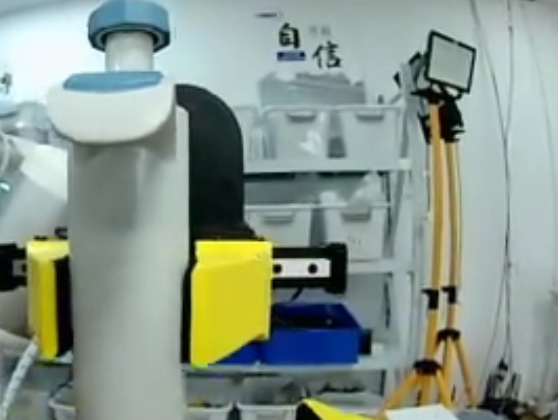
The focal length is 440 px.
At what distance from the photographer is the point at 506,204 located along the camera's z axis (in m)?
2.441

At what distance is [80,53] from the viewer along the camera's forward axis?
2.354 meters

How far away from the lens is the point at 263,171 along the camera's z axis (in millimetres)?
1828

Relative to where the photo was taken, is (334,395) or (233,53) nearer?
(334,395)

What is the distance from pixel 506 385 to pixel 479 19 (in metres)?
2.219

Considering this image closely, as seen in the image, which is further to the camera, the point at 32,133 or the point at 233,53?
the point at 233,53

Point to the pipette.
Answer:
(131, 391)

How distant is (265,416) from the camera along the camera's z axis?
175.9 cm

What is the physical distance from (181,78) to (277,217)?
3.656 feet

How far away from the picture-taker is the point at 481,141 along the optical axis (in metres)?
2.456

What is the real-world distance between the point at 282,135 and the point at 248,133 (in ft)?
0.470

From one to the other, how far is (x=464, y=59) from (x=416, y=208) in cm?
66.5

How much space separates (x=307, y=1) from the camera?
244.5 cm

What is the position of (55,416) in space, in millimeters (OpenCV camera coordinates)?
(-976, 950, 1667)

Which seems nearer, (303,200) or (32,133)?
(32,133)

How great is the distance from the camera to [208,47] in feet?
7.856

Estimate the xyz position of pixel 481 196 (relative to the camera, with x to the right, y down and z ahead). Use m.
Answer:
(1.216, -0.101, 2.434)

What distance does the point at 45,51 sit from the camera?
2.344 metres
